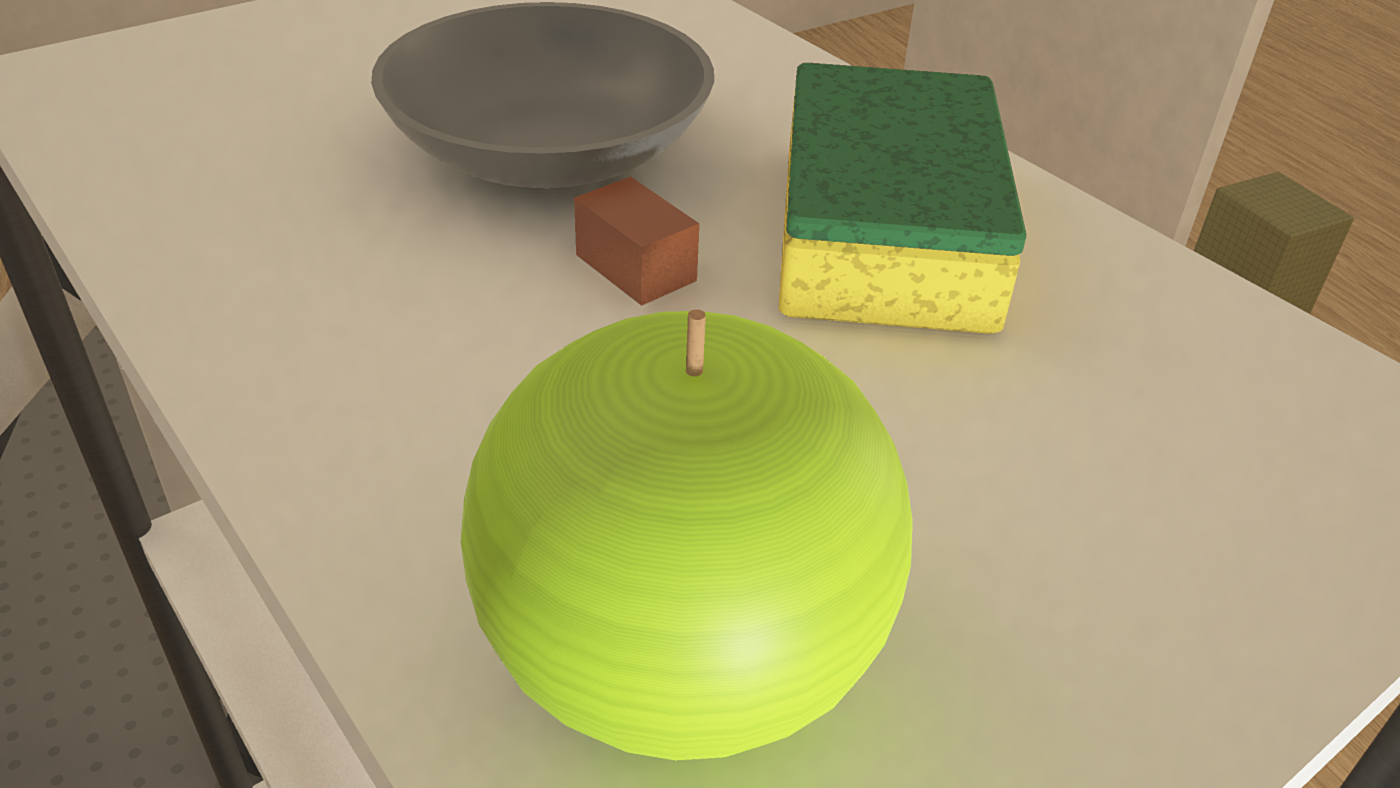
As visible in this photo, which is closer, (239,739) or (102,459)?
(102,459)

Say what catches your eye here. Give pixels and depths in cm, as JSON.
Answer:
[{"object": "bowl", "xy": [543, 91], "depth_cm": 37.1}, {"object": "sponge", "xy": [899, 201], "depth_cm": 28.1}]

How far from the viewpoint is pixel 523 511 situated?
16.5 centimetres

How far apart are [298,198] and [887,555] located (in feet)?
0.73

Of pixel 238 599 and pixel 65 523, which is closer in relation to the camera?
pixel 238 599

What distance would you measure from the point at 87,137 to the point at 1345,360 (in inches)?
13.80

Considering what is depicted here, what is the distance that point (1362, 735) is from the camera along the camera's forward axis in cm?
185.2

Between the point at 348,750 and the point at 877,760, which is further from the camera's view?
the point at 348,750

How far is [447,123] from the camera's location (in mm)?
351

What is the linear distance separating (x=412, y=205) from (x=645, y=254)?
3.15 inches

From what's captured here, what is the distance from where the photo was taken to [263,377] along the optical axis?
0.27 metres

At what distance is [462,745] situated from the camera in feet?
0.65

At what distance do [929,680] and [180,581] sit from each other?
0.39 metres

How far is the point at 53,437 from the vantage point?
1.21m

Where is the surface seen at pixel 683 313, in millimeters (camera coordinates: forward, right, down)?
(190, -3, -13)

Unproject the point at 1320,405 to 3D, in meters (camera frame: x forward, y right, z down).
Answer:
(0.275, 0.145, 0.003)

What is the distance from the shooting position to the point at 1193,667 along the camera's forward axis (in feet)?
0.71

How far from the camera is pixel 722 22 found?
42.9 cm
